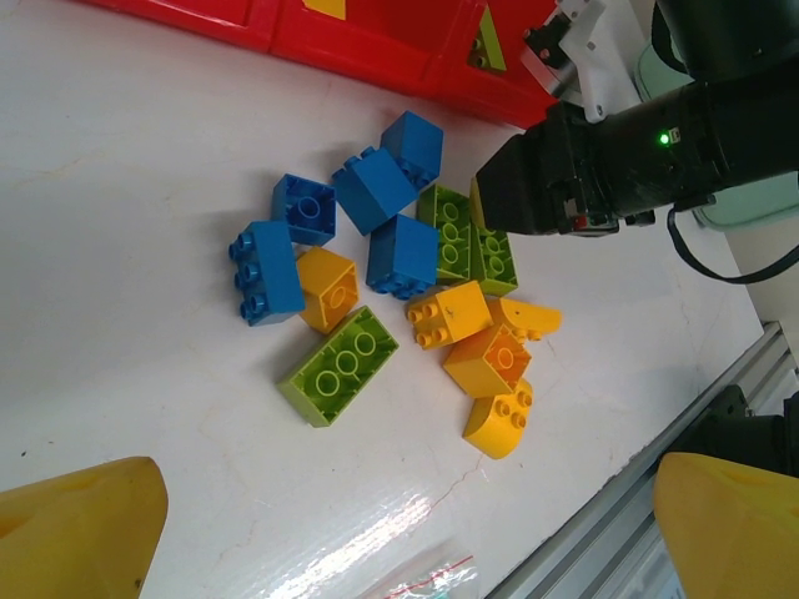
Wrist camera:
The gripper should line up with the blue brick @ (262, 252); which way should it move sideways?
Left
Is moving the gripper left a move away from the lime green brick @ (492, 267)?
Yep
